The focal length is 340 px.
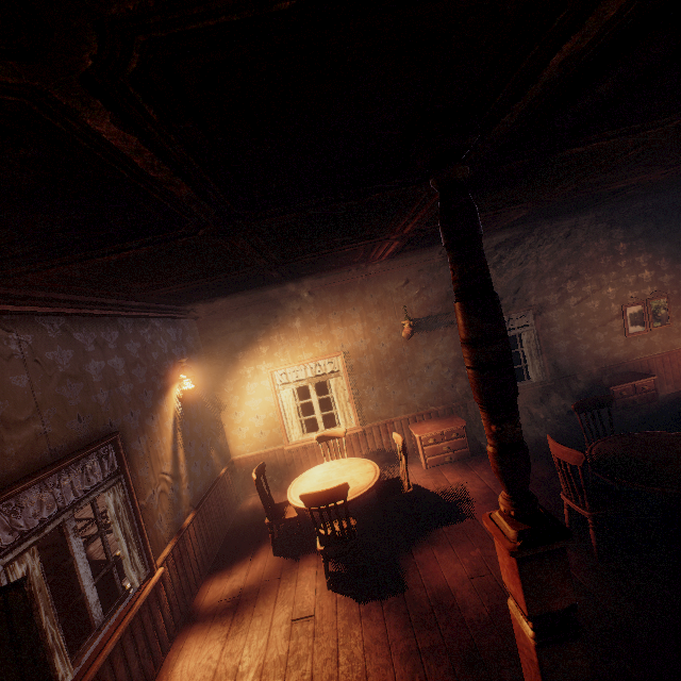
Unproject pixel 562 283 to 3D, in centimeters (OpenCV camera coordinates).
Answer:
(452, -116, 694)

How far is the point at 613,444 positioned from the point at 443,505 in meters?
2.37

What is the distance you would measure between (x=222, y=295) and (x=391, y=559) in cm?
469

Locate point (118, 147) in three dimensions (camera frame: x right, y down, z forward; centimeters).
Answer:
(-89, -77, 136)

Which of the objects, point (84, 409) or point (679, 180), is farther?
point (679, 180)

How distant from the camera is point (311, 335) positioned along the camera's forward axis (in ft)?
22.4

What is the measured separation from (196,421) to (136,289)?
2.66 metres

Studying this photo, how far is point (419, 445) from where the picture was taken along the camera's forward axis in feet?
20.8

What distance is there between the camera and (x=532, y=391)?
275 inches

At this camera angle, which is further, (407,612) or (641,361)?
(641,361)

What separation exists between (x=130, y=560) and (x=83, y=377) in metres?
1.92

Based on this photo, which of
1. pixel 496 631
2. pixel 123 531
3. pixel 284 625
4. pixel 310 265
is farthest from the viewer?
pixel 310 265

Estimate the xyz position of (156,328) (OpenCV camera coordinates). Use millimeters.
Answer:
(-2790, -186, 5176)

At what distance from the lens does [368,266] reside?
260 inches

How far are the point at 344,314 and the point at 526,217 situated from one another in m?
3.49

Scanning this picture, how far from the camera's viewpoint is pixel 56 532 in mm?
5457

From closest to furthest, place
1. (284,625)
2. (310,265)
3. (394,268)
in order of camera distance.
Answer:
(284,625) < (310,265) < (394,268)

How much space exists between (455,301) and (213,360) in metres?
5.84

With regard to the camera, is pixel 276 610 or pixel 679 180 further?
pixel 679 180

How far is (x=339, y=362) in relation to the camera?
6.83m

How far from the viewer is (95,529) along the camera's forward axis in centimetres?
525

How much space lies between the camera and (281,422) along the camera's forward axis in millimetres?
6816

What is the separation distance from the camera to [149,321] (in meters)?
5.00
